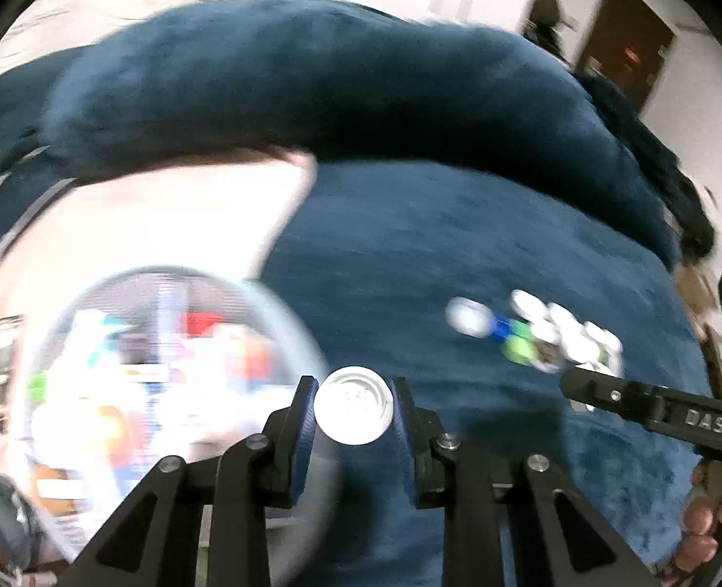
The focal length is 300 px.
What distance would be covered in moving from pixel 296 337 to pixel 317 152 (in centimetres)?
40.3

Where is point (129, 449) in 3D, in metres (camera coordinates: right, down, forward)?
(-0.123, 0.080, 0.106)

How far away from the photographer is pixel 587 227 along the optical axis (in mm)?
516

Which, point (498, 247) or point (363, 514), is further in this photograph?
point (498, 247)

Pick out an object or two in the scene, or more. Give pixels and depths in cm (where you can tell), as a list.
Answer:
- white cap (353, 411): 10.7 cm
- clear bin (130, 375)

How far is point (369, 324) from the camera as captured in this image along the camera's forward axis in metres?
0.284

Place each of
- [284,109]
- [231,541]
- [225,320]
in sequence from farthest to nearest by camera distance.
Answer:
[284,109] > [225,320] > [231,541]

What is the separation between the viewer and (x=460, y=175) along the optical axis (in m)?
0.514

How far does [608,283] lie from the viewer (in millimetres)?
411

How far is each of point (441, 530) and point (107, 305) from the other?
33.2 cm

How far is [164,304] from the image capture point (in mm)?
184

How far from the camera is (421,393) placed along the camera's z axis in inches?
9.84

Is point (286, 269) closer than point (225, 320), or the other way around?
point (225, 320)

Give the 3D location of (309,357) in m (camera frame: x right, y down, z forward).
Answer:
(-0.032, 0.040, 0.181)

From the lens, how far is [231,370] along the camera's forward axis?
0.540 feet

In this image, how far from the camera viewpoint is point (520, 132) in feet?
1.424

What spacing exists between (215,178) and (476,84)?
445mm

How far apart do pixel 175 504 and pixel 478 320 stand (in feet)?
0.988
